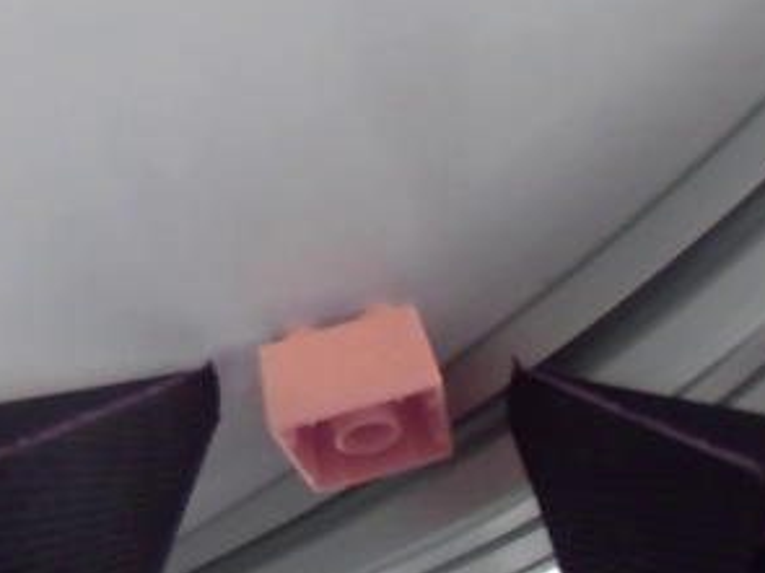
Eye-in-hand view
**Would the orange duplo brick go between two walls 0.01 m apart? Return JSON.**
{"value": false}

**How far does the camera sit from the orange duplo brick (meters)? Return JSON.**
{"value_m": 0.102}

